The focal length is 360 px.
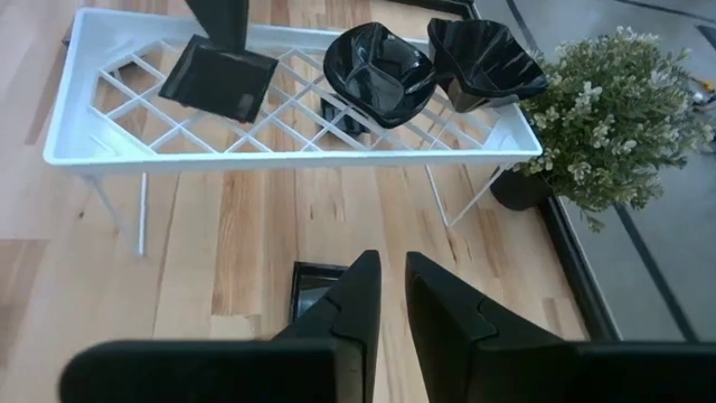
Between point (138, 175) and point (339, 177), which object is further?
point (339, 177)

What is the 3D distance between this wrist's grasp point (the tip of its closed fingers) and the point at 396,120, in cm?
17.1

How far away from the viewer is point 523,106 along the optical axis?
36.0 centimetres

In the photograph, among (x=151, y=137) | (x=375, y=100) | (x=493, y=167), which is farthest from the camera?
(x=493, y=167)

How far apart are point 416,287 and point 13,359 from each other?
0.338 m

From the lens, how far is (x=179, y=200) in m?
0.361

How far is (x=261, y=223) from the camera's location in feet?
1.226

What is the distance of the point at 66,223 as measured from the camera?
0.322 meters

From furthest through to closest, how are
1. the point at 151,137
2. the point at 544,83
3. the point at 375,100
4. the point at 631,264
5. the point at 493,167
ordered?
the point at 631,264 > the point at 493,167 > the point at 151,137 > the point at 544,83 > the point at 375,100

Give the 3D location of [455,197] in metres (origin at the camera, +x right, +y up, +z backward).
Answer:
(0.120, 0.007, -0.464)

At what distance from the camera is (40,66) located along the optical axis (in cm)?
39.2

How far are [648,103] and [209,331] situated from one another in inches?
16.77

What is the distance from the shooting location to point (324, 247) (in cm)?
38.0

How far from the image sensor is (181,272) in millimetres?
328

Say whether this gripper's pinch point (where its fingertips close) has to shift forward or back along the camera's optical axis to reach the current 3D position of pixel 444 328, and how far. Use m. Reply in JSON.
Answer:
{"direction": "back", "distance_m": 0.038}

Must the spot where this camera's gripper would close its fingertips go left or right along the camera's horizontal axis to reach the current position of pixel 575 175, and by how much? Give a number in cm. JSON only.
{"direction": "right", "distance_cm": 18.0}

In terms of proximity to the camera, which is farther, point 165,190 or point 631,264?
point 631,264

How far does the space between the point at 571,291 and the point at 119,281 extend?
486mm

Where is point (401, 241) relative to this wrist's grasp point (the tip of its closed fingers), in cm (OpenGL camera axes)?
(3.4, -2.4, -30.1)

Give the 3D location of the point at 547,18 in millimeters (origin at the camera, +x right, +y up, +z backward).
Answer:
(1364, 1357, -2634)

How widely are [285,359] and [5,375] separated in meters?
0.356

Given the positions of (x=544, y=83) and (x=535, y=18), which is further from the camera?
(x=535, y=18)

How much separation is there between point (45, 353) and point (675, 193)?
8.783ft

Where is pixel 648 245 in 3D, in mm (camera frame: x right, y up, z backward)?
(1410, -209, -1763)

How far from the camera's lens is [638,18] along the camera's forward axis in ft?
10.028

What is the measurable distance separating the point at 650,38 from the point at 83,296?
0.544m

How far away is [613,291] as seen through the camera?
61.71 inches
